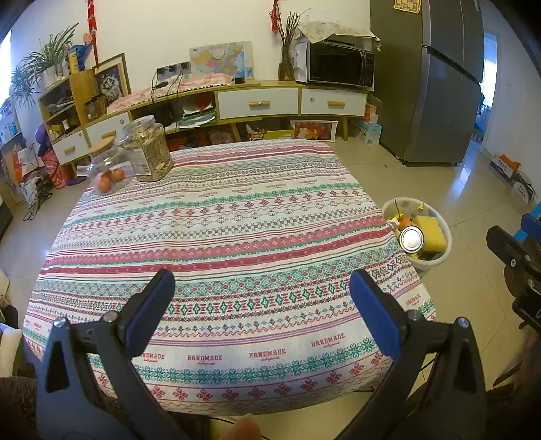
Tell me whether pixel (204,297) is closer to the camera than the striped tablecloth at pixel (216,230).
Yes.
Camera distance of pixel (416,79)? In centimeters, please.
75.8 cm.
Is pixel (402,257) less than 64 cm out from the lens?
Yes.
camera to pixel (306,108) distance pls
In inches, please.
44.3 in.
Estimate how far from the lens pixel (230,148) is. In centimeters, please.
55.7 cm.
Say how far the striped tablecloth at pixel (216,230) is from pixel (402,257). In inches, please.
12.2 in.
